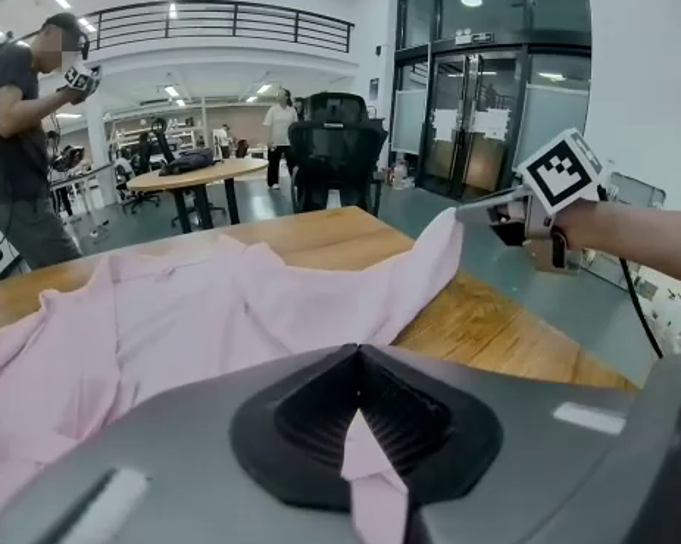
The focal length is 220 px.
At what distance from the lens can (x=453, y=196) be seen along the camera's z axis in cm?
347.0

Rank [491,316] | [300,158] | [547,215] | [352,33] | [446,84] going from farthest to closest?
[352,33] > [446,84] > [300,158] > [491,316] > [547,215]

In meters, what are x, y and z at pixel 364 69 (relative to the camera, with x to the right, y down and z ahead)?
(0.473, -4.438, 3.688)

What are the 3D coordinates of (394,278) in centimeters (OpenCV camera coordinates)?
(7.7, 1.0, 31.2)

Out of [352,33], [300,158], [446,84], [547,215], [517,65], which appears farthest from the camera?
[352,33]

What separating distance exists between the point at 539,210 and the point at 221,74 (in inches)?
235.85

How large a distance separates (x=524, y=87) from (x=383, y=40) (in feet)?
9.809

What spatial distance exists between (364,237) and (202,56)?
197.86 inches

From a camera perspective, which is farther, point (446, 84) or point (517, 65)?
point (446, 84)

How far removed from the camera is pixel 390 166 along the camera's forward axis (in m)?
4.270

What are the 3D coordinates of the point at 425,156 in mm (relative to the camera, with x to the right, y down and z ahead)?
(1619, -2167, 3669)

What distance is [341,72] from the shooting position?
3.862 m

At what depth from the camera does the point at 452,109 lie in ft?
9.343

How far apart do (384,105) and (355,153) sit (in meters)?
3.962

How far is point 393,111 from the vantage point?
12.799 feet

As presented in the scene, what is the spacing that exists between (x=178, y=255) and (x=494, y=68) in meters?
4.181

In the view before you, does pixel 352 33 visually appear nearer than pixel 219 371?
No

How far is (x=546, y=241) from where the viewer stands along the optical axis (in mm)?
204

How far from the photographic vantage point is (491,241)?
7.358 ft

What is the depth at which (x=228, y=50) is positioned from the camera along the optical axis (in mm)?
2686

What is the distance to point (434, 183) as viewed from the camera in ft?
12.214

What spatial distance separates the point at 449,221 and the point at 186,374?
14.90 inches

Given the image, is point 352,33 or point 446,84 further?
point 352,33
